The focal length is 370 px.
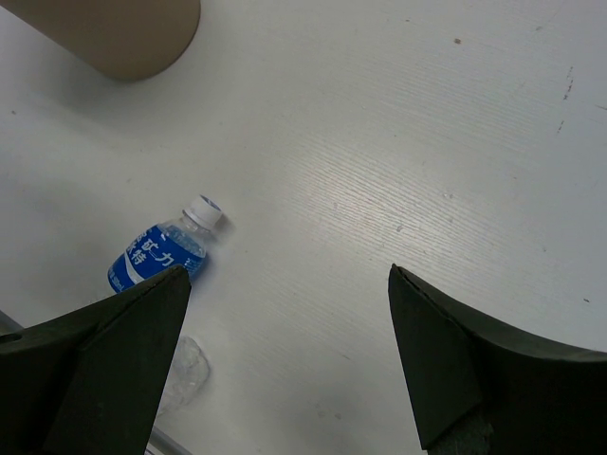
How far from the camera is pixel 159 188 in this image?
0.407 m

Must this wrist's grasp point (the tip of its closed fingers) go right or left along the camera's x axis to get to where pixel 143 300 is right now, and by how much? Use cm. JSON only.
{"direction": "left", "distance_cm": 4.0}

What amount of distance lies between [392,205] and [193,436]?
0.970 feet

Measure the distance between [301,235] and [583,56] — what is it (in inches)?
12.20

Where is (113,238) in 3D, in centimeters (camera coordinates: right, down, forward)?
(-21.1, 0.6, 40.9)

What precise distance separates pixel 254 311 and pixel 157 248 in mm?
109

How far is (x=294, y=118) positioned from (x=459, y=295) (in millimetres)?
236

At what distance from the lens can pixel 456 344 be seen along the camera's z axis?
8.5 centimetres

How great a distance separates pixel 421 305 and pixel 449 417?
0.031 metres

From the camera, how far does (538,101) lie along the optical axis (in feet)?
1.118

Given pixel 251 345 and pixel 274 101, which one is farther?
pixel 274 101

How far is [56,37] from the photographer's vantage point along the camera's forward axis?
352 millimetres

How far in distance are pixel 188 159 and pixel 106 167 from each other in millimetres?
103

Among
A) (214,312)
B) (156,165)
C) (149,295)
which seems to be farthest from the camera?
(156,165)

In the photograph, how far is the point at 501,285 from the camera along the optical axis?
0.324 metres

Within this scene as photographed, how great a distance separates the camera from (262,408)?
0.350 metres

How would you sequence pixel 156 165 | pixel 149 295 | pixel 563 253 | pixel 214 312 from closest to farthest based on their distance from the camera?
1. pixel 149 295
2. pixel 563 253
3. pixel 214 312
4. pixel 156 165

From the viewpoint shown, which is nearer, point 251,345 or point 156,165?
point 251,345

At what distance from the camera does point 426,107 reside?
1.184 ft

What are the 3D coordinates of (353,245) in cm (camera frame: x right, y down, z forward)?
(4.7, 1.2, 35.6)

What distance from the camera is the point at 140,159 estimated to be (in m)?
0.417

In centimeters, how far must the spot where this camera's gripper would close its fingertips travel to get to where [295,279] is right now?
21.4

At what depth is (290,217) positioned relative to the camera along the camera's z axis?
1.220 feet

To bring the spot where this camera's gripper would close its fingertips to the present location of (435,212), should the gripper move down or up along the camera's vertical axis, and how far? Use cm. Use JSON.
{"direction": "up", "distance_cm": 3.5}

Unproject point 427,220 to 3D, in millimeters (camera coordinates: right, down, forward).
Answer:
(115, -12, 345)

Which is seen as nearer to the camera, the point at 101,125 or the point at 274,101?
the point at 274,101

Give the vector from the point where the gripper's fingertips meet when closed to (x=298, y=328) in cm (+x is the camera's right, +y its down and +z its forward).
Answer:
(0.1, 7.4, 20.5)
